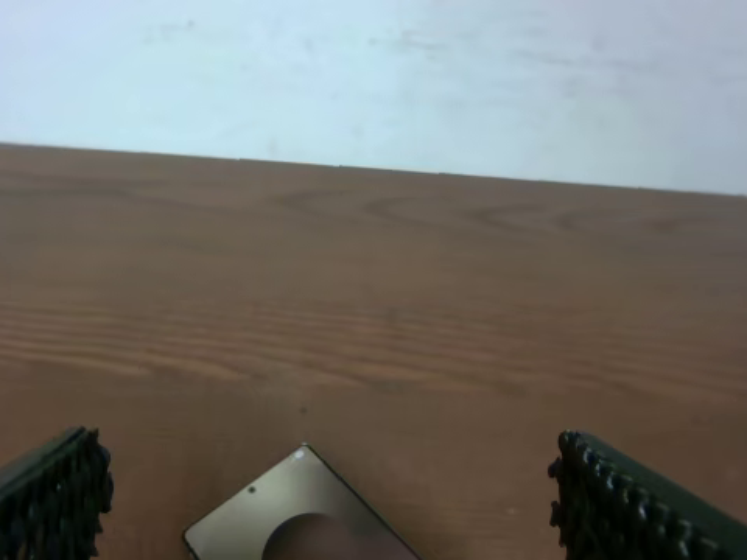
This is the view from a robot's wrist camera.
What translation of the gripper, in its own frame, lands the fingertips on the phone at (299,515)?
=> Left by 21 millimeters, down by 135 millimeters, forward by 97 millimeters.
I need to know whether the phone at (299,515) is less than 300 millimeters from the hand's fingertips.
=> Yes.
